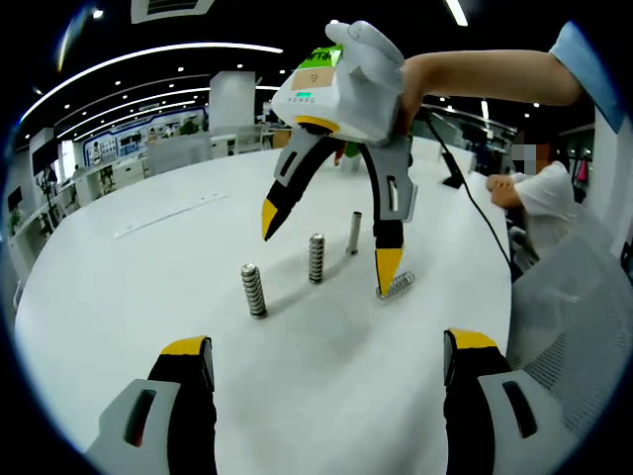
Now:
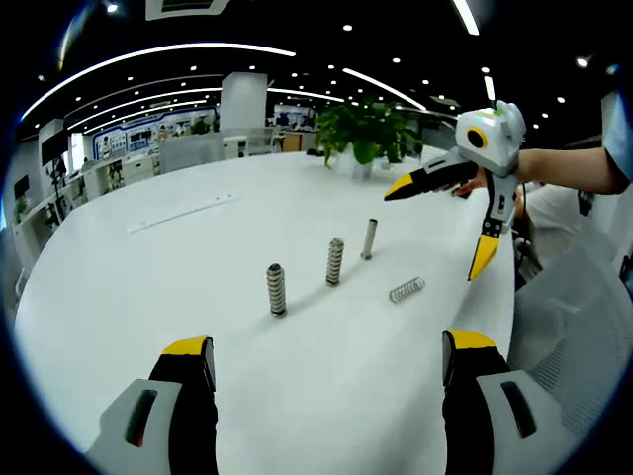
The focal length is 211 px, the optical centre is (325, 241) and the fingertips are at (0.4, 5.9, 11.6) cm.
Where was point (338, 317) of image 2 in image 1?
[322, 316]
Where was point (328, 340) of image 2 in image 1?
[312, 342]
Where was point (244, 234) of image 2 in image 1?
[228, 233]
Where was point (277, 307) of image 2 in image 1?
[256, 308]
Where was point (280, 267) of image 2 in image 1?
[255, 268]
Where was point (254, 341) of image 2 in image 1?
[238, 343]
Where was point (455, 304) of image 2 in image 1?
[449, 298]
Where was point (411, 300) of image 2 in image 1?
[400, 296]
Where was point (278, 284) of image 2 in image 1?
[254, 284]
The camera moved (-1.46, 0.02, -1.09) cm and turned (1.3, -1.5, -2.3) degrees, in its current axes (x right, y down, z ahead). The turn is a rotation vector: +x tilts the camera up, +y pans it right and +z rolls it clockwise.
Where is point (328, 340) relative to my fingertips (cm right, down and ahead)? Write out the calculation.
Match in image 1: (312, 342)
Lens distortion: too large to triangulate
Depth by eye ≈ 18.1 cm
Right of the camera ≈ 0.3 cm
Down from the camera ≈ 9.3 cm
From the fingertips = (right, down, depth) - fingertips = (0.3, 9.3, 18.1) - (0.4, 5.9, 11.6) = (-0.1, 3.4, 6.5) cm
Between the fingers? no
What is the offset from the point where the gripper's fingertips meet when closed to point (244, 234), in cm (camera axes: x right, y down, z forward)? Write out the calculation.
Match in image 1: (228, 233)
Lens distortion: small
Corrected for the turn = (228, 233) rotated by (-1.3, 1.5, 2.3) degrees = (235, 234)
Shift in x = 235 - 244 = -9 px, too small to triangulate
Depth by eye ≈ 33.4 cm
Right of the camera ≈ -13.5 cm
Down from the camera ≈ -1.2 cm
From the fingertips = (right, down, depth) - fingertips = (-13.5, -1.2, 33.4) - (0.4, 5.9, 11.6) = (-13.9, -7.1, 21.8) cm
Between the fingers? no
